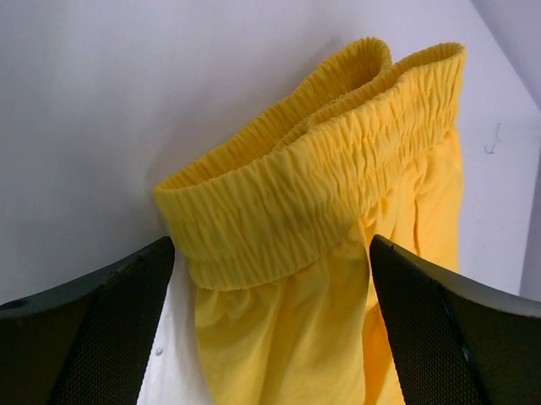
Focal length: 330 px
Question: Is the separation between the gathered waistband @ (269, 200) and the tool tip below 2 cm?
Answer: no

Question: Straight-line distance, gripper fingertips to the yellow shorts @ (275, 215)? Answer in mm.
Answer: roughly 26 mm

